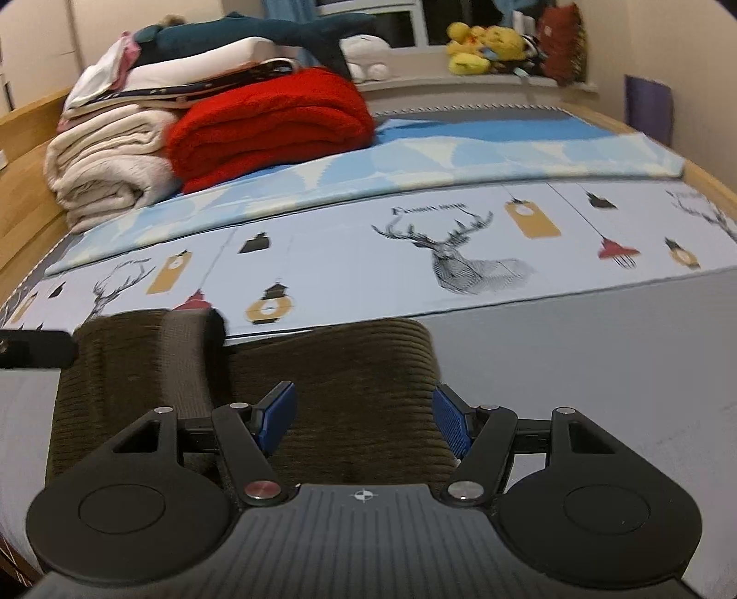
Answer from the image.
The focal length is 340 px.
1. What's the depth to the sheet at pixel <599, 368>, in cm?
26.8 cm
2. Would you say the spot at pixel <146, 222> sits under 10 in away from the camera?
Nope
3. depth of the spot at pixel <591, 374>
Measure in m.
0.266 m
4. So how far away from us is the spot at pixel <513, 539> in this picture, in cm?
4.2 cm
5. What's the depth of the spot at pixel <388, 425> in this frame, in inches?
9.0 in
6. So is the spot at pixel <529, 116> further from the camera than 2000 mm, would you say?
Nope
